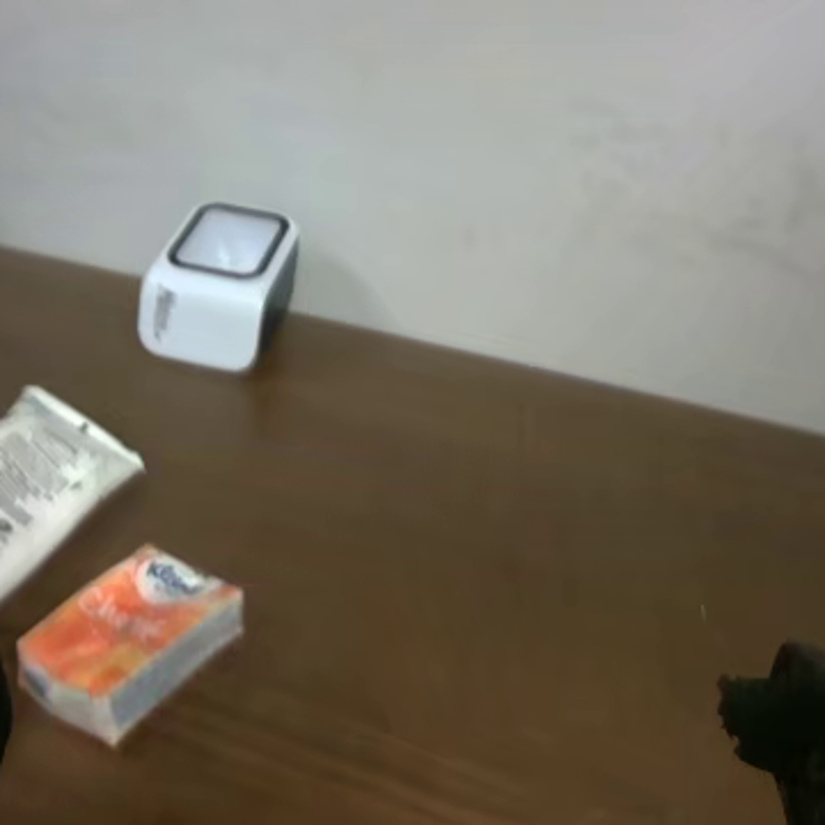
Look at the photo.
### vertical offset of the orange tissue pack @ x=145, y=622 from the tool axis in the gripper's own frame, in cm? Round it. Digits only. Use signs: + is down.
12

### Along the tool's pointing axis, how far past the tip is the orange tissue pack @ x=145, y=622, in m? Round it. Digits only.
0.16

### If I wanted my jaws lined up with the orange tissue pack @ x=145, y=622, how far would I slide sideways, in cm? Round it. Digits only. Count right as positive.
-9

